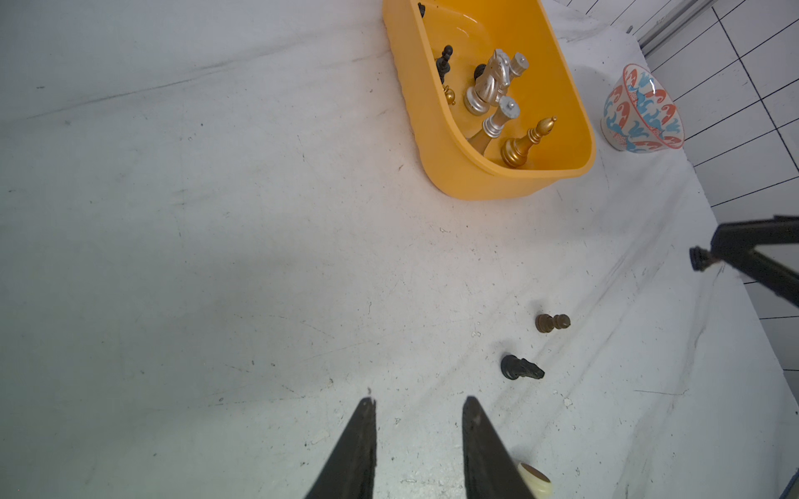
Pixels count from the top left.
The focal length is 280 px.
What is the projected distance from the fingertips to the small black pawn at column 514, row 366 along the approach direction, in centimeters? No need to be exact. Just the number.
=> 9
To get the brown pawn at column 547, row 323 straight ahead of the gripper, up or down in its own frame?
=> down
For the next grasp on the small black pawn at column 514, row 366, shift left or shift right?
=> right
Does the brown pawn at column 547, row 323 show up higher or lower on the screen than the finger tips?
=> higher
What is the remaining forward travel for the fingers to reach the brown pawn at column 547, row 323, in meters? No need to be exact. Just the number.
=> 0.13
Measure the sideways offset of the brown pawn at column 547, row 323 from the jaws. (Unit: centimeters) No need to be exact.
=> 12 to the right
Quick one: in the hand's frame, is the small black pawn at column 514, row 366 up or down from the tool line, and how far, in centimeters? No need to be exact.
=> 8 down
